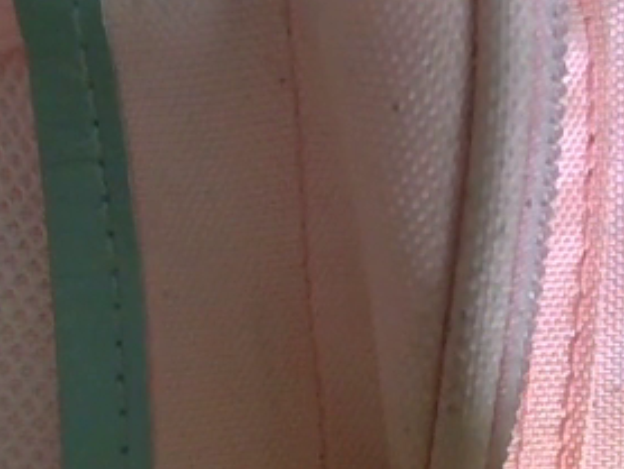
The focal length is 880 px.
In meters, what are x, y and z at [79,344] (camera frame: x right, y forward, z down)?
(-0.026, 0.105, 0.013)

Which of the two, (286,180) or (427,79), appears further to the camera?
(286,180)

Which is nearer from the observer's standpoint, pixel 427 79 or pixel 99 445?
pixel 427 79

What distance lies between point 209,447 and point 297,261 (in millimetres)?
25

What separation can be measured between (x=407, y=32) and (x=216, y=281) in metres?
0.041

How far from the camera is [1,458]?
4.21 inches

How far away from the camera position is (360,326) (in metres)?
0.094

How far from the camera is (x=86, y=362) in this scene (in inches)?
4.14

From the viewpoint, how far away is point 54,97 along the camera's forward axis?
0.101 m

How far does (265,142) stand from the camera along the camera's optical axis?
3.89 inches

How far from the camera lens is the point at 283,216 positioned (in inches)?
3.94

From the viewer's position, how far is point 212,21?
98 mm

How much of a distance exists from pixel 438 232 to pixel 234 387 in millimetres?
39

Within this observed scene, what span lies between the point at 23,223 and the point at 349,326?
3.9cm

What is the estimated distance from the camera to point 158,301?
10.5 cm

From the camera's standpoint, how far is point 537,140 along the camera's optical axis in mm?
74

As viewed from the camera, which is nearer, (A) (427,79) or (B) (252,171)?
(A) (427,79)

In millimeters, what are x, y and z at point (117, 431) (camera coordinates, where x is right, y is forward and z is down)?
(-22, 106, 23)

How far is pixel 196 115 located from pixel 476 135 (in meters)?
0.038

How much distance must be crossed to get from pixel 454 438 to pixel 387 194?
2.2 centimetres

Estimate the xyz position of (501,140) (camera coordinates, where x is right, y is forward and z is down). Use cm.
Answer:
(1.6, 7.3, -0.8)
